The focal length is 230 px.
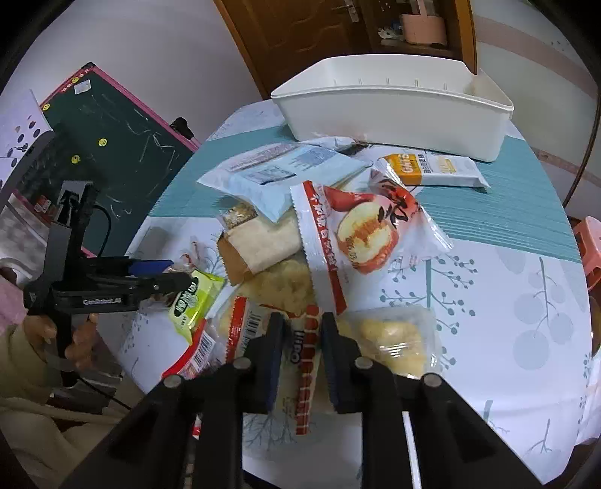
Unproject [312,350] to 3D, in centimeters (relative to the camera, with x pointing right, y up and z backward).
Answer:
(0.6, -4.7, -11.2)

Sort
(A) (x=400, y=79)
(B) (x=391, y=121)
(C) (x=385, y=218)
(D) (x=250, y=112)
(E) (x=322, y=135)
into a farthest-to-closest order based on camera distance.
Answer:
(D) (x=250, y=112)
(A) (x=400, y=79)
(E) (x=322, y=135)
(B) (x=391, y=121)
(C) (x=385, y=218)

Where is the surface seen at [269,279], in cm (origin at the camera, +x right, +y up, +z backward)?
(-2.3, -1.5, -16.4)

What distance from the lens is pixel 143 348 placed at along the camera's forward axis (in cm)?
20.8

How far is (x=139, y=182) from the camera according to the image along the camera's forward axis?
54.5 cm

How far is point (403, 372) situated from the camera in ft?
0.35

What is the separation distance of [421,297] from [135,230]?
0.70 meters

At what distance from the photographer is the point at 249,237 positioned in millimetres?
178

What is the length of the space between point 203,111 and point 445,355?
1.39 m

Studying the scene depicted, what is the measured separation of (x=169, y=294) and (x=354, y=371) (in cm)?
20.3

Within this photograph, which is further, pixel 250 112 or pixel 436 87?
pixel 250 112

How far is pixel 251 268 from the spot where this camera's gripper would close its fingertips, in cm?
5.7

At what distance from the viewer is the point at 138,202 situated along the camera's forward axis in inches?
21.61

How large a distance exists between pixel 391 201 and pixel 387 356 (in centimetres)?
9.1

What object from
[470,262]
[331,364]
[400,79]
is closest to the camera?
[331,364]

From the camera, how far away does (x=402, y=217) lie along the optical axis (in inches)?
5.10

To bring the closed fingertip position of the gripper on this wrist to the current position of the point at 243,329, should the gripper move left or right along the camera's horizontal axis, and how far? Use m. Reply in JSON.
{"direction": "left", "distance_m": 0.033}

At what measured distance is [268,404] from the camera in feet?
0.21

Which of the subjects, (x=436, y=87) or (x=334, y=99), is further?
(x=436, y=87)

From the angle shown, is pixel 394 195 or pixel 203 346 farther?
pixel 203 346

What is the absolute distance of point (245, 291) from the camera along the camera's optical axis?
0.16m

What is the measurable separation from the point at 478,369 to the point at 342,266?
12.7 centimetres

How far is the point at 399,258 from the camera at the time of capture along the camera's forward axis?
0.525ft

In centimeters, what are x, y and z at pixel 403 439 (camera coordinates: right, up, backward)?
(2.7, -4.7, -4.2)

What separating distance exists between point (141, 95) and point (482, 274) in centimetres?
122.5

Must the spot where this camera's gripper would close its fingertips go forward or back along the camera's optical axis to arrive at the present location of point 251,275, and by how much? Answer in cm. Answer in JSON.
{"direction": "forward", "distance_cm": 3.4}

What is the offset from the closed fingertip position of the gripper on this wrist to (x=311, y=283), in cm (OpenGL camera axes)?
(0.6, 1.9, -2.9)
